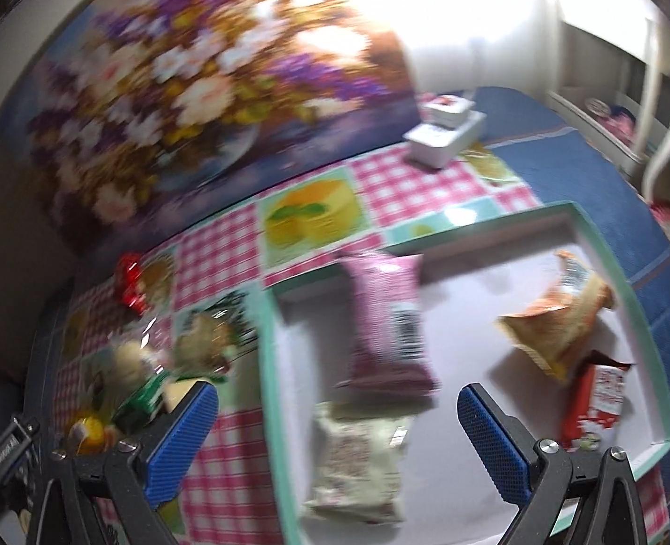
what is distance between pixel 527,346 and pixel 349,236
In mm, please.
187mm
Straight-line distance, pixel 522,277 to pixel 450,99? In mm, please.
227mm
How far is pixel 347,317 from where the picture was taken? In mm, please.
232mm
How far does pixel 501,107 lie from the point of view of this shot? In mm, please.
346mm
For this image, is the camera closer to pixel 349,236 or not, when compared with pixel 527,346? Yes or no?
No
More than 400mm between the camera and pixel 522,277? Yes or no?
No
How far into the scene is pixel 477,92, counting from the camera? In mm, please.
382mm
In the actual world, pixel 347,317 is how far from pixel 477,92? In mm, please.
446mm
